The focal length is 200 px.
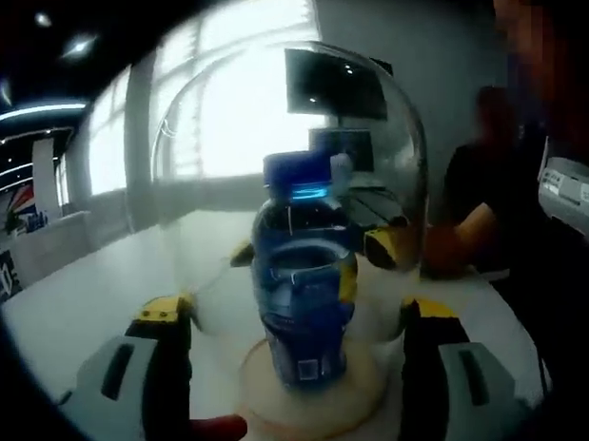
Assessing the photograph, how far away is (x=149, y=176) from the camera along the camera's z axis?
167.5 centimetres

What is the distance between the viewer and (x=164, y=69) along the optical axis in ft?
4.373

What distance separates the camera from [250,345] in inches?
8.43

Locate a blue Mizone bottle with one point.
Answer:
(304, 297)

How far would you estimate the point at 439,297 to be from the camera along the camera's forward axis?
0.255 meters

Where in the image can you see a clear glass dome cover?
[226, 137]

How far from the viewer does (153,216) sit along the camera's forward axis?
1772mm

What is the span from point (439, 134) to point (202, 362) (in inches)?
56.68

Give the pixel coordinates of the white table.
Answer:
(73, 307)

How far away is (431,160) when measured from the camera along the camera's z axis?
0.986 m

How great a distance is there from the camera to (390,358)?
0.561ft

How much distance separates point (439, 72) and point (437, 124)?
0.401 m

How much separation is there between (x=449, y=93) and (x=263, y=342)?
1.545 m

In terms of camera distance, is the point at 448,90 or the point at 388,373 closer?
the point at 388,373

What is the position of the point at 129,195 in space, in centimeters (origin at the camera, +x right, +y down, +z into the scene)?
(-199.0, -27.9, 180.7)

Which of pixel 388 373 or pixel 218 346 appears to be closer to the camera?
pixel 388 373

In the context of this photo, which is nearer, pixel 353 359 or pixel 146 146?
pixel 353 359

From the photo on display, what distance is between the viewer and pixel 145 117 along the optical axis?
152.6 cm

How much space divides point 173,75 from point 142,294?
2.093 meters

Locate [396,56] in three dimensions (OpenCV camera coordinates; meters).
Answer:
(0.665, -1.061, 0.848)
